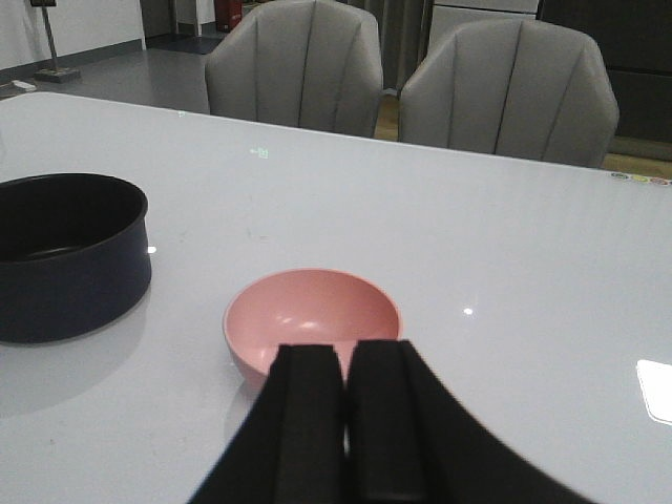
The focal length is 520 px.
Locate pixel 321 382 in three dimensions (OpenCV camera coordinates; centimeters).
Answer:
(-0.2, 2.6, 9.4)

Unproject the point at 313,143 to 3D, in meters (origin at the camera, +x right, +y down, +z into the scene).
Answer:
(-0.033, -0.167, 0.890)

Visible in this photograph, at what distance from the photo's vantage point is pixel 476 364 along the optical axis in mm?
440

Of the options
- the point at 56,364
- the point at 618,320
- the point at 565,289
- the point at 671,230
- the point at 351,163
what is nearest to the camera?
the point at 56,364

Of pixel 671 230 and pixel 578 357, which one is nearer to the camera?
pixel 578 357

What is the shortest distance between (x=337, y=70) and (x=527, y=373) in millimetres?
1063

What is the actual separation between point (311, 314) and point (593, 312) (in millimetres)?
284

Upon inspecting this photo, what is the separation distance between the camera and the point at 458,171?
810 mm

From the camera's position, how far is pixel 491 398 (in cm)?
40.8

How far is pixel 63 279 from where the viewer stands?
417mm

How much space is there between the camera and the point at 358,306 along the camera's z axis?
0.441 m

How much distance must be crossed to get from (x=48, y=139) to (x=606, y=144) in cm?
106.7

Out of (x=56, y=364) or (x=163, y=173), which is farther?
(x=163, y=173)

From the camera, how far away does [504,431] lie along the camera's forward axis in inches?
15.03

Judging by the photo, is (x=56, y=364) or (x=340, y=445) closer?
(x=340, y=445)

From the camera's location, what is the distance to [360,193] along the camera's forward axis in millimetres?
724

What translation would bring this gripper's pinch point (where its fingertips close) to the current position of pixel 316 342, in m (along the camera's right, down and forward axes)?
(-0.016, 0.054, 0.315)

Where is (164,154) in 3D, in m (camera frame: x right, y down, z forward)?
(-0.263, -0.133, 0.810)

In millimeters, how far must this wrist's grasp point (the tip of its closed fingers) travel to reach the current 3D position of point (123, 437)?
304

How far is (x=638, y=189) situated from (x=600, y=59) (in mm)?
505

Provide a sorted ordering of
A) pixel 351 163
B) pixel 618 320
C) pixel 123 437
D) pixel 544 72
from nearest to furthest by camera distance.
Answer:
pixel 123 437 < pixel 618 320 < pixel 351 163 < pixel 544 72

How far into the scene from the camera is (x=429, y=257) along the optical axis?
0.587 meters

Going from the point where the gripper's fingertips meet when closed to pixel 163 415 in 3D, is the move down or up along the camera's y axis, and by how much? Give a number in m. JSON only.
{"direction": "down", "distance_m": 0.095}

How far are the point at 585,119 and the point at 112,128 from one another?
3.137ft

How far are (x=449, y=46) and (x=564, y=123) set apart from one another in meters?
0.317

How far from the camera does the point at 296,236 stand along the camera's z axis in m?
0.611

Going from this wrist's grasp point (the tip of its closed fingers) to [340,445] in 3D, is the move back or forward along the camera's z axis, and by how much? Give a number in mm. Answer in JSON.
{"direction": "back", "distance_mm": 38}
